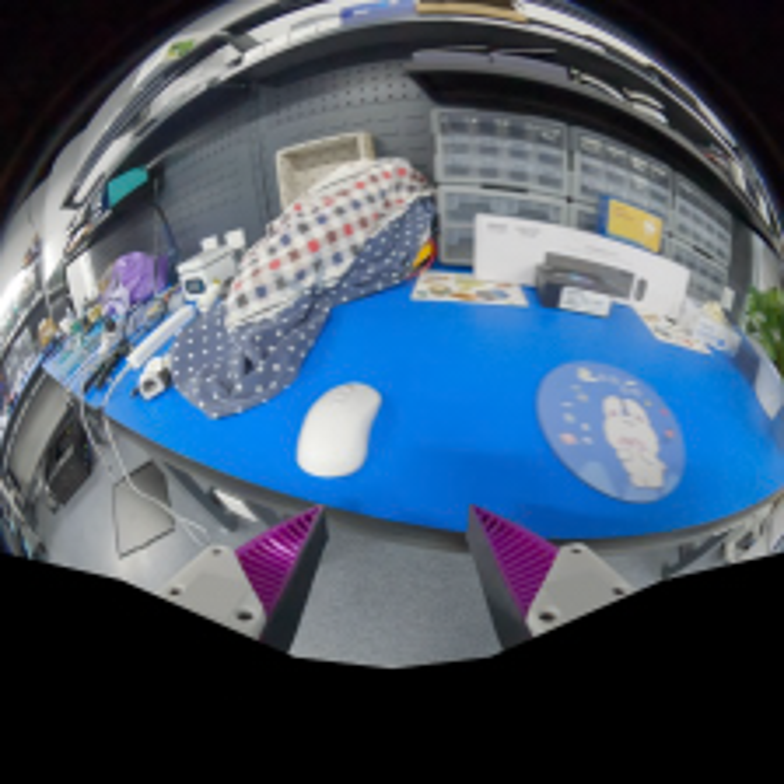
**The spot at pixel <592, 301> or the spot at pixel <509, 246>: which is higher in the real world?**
the spot at pixel <509, 246>

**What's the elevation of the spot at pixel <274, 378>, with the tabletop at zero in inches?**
about 0.8 inches

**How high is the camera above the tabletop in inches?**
about 9.1 inches

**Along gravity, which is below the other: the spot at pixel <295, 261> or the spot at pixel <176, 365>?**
the spot at pixel <176, 365>

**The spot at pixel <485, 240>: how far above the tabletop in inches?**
about 3.5 inches

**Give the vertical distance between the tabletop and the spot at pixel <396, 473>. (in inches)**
about 0.0 inches

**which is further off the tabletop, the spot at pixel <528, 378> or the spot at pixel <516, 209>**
the spot at pixel <516, 209>

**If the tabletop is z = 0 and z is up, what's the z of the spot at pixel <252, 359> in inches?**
about 1.1 inches

